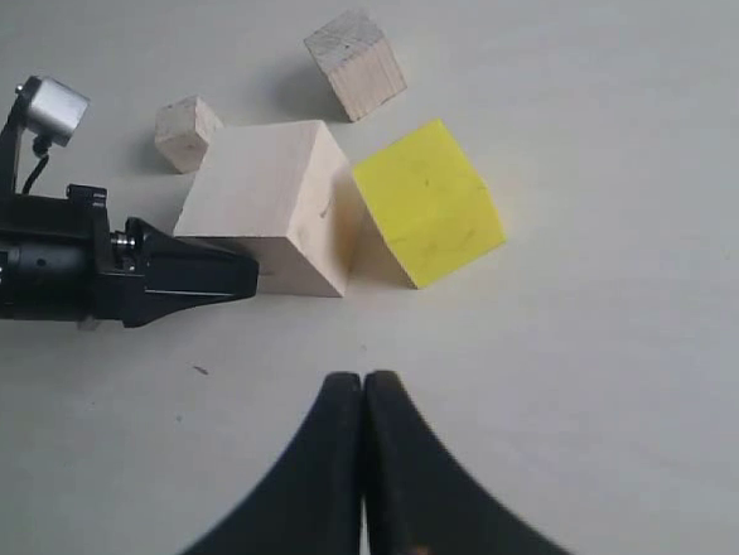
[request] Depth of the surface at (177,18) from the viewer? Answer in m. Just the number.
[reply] 0.631
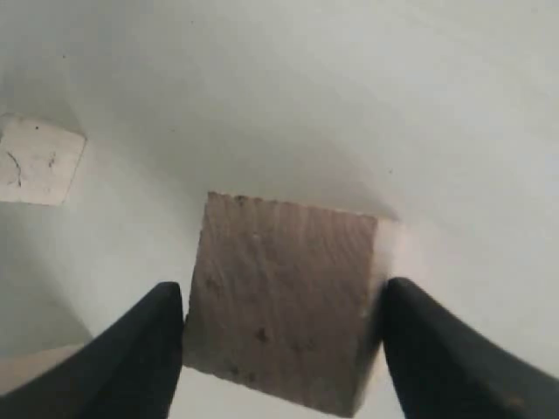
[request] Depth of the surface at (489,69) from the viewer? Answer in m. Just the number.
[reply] 0.150
